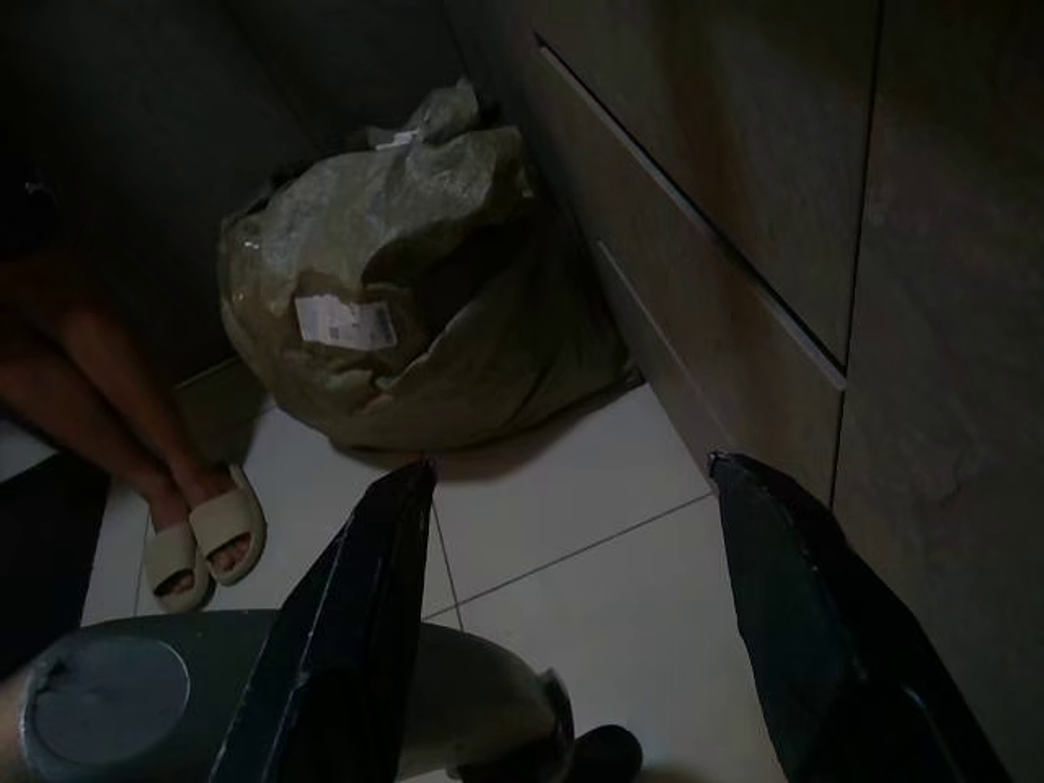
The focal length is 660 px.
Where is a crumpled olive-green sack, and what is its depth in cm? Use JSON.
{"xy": [410, 278], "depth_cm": 81.4}
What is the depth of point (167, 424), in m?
1.14
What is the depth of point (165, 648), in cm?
24.9
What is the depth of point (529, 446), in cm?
104.8
